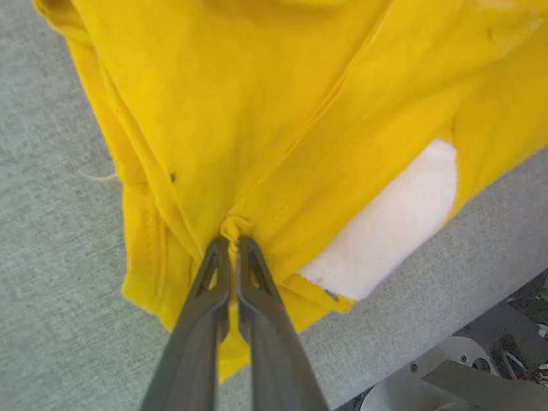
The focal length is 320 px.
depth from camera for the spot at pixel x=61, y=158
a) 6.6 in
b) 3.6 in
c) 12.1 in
b) 3.6 in
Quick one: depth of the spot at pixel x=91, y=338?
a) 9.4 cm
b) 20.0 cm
a) 9.4 cm
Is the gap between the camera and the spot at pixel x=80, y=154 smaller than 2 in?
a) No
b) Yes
a) No
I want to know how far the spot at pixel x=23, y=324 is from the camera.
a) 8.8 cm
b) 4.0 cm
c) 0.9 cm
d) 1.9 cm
a) 8.8 cm
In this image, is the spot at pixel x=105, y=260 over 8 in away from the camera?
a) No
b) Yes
a) No
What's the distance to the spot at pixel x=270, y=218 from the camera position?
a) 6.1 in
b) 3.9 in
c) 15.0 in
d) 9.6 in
b) 3.9 in
